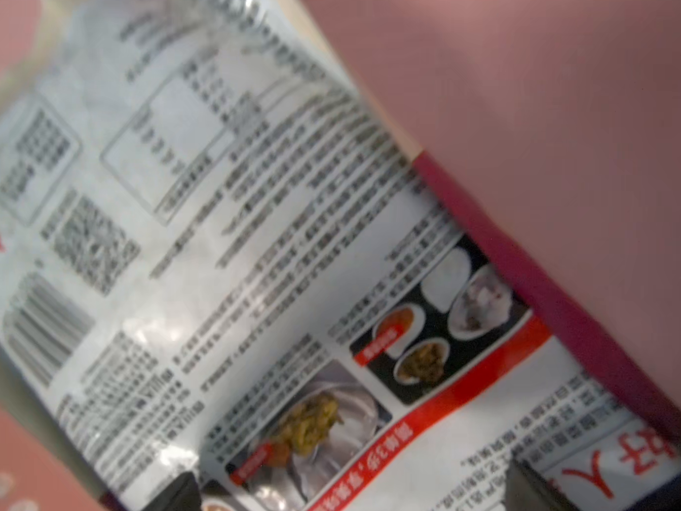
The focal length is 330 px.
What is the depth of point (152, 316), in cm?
8.5
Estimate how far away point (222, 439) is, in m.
0.092
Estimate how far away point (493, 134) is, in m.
0.085
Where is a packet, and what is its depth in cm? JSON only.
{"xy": [243, 304], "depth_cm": 8.3}
